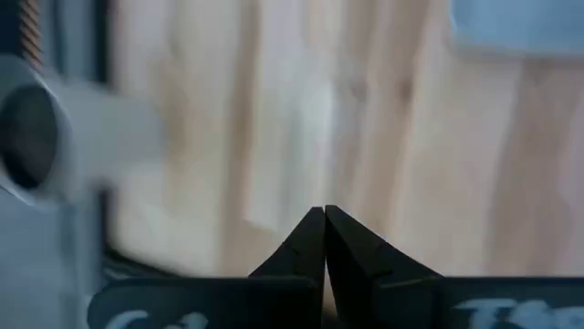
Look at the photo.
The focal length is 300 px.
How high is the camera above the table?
325mm.
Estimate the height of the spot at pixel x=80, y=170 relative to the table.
126mm.
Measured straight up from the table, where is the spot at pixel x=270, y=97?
0mm.
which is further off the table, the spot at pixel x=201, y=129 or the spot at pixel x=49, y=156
The spot at pixel x=49, y=156.
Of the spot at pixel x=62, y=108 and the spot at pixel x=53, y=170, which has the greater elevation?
The spot at pixel x=62, y=108.
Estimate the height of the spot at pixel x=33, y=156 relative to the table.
118mm.
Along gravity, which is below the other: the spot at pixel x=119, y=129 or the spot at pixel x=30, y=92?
The spot at pixel x=119, y=129.
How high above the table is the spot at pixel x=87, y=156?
120mm.
